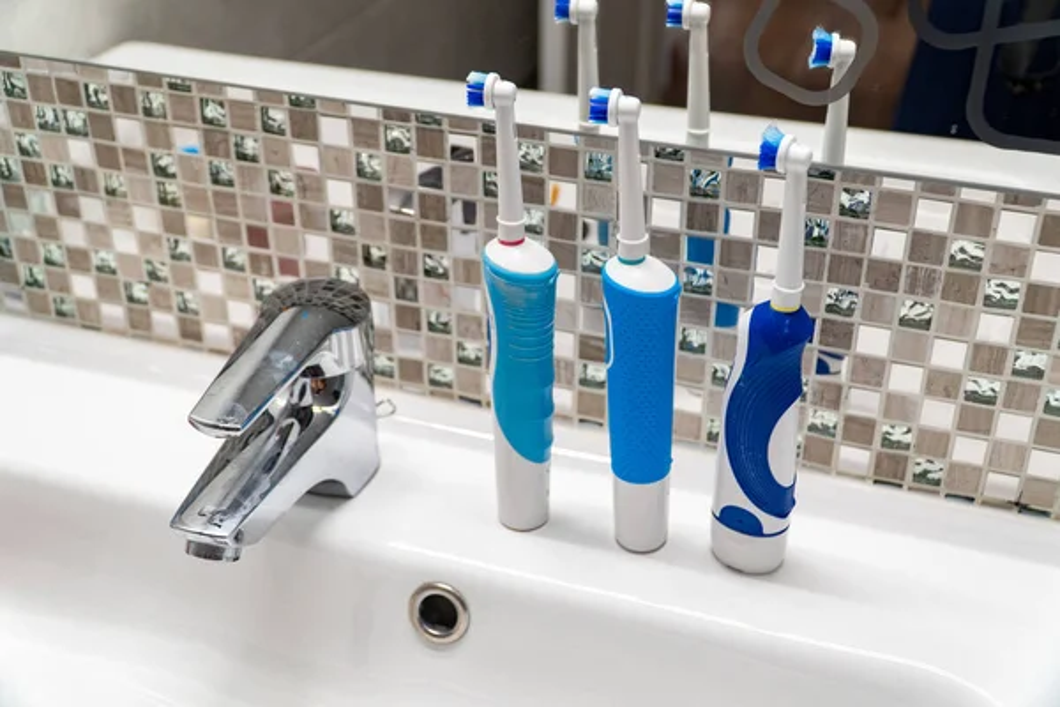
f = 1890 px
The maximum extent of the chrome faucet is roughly 155 millimetres.
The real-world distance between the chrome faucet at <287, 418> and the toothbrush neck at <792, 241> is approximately 279 millimetres.
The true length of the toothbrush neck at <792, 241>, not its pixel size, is 76 millimetres.
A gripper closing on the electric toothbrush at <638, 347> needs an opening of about 32 millimetres.
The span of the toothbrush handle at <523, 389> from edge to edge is 30 millimetres.
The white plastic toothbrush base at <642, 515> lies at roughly 962 millimetres from the camera.
